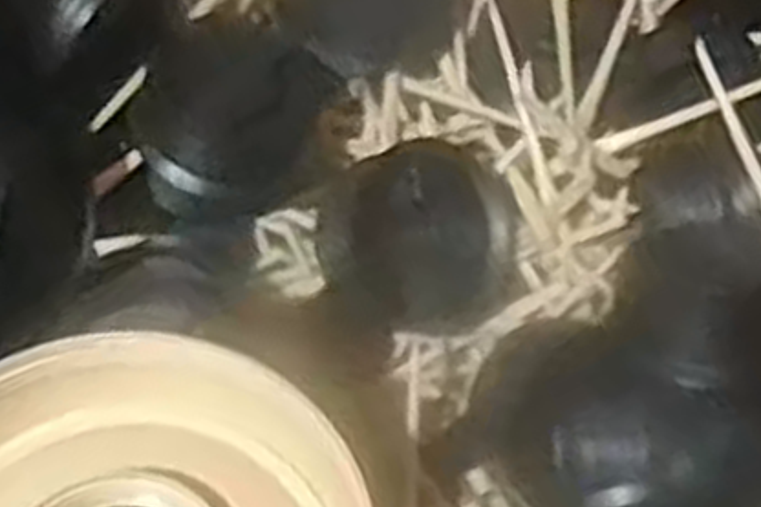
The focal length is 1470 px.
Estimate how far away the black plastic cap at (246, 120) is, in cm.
57.7
